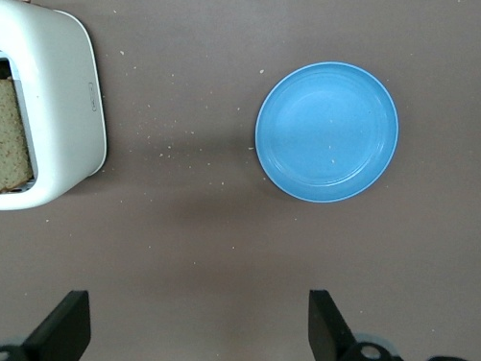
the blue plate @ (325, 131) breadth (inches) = 8
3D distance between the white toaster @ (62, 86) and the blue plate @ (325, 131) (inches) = 14
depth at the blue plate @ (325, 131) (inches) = 21
